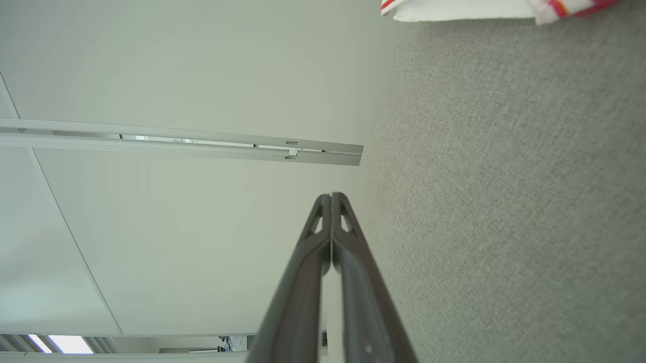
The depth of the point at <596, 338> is 10.0 centimetres.
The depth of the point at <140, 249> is 88.2 centimetres.
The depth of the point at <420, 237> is 22.4 centimetres.
